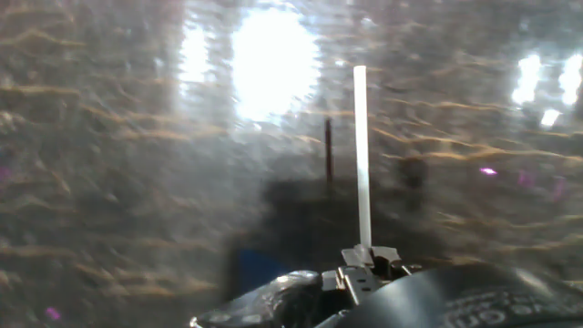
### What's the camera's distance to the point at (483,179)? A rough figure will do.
39 cm

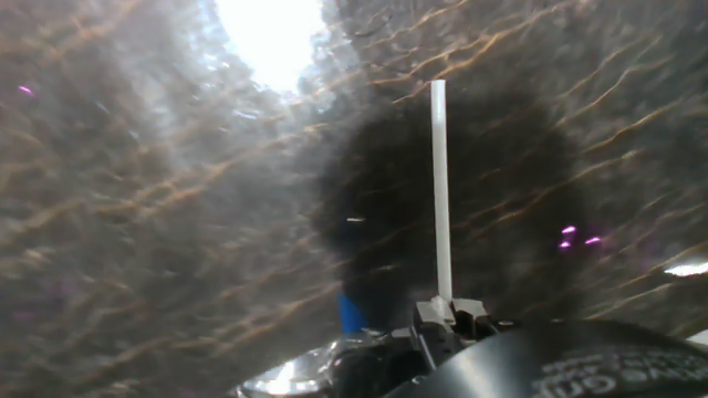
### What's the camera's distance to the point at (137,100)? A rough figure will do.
41 cm

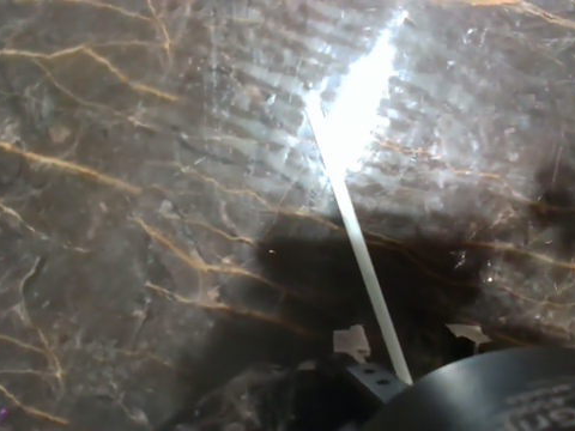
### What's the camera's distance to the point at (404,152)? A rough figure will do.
22 cm

